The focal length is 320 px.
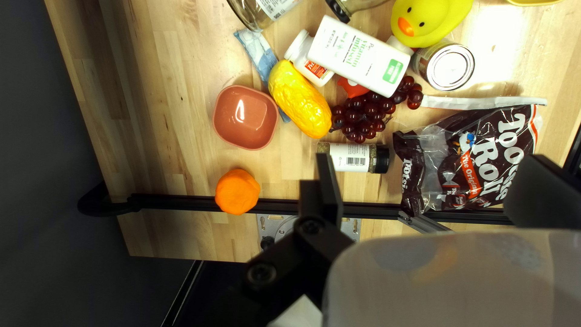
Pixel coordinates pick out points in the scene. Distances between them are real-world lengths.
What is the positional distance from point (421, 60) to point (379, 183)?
0.701 ft

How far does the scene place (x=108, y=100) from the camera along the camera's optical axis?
521mm

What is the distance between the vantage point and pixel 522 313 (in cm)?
6.0

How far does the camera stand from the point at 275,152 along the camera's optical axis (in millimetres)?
529

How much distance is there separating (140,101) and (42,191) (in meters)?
0.208

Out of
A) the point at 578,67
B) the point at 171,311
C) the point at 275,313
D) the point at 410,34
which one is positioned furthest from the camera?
the point at 171,311

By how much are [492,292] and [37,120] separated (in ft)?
2.014

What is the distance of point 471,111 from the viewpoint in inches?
17.10

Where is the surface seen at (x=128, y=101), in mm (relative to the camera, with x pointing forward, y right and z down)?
(518, -262, -106)

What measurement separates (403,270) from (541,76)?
1.632ft

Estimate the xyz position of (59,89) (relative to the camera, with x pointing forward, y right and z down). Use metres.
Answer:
(0.528, -0.380, -0.128)

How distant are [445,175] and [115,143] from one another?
53.8 centimetres

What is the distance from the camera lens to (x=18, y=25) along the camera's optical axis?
0.456 m

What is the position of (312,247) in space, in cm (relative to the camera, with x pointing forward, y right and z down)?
(9.5, 0.7, 2.4)

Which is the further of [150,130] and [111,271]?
[111,271]

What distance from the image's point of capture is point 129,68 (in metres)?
0.493

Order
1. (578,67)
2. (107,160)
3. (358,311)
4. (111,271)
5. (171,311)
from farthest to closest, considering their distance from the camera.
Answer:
1. (171,311)
2. (111,271)
3. (107,160)
4. (578,67)
5. (358,311)

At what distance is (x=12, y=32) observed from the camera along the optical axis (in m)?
0.449

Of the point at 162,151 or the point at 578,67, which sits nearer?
the point at 578,67

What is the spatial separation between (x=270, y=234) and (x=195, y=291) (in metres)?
0.496

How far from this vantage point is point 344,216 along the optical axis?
0.547 metres

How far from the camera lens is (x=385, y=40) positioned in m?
0.432

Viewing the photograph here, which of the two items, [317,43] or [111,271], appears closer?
[317,43]
